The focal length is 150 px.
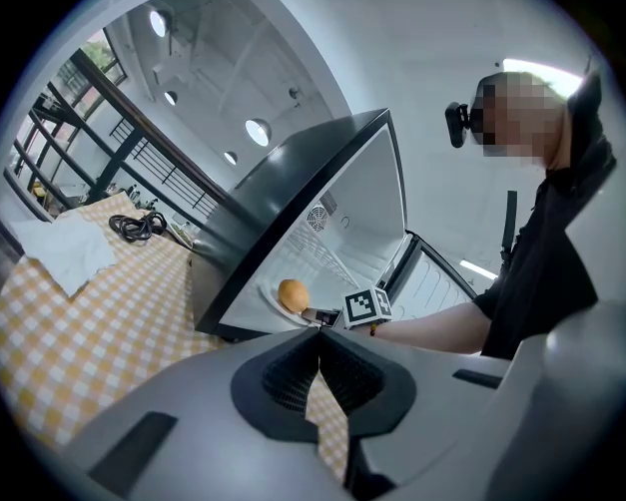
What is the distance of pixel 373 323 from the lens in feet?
0.827

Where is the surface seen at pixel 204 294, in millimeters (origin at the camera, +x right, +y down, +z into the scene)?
(-139, 57, 166)

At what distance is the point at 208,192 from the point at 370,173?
2.589 feet

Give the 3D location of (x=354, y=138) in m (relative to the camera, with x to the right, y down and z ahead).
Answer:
(0.059, -0.160, 0.182)

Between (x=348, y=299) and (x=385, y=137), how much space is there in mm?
327

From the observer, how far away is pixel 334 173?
0.183 metres

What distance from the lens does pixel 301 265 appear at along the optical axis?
20.09 inches

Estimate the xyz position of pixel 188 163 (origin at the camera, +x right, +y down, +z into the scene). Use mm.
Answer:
(-628, -440, 574)

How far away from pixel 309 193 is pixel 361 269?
38.9cm

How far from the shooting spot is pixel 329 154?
18.1 centimetres

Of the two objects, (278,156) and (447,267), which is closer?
(278,156)

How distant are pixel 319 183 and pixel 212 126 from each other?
3.130 metres

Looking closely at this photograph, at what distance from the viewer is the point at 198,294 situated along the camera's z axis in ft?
0.583

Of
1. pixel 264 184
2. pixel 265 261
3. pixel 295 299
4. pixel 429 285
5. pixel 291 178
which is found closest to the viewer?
pixel 265 261

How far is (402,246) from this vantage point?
465mm

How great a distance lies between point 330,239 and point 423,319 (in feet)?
1.283

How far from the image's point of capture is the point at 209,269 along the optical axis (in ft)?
0.638

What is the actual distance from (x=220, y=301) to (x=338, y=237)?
1.583ft

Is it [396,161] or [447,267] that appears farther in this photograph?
[447,267]

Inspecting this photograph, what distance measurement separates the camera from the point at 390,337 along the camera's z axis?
22.8 centimetres

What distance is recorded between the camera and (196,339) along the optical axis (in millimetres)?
154

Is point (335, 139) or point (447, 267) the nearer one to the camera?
point (335, 139)

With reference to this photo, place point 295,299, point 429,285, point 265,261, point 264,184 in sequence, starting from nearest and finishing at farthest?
point 265,261 < point 264,184 < point 295,299 < point 429,285
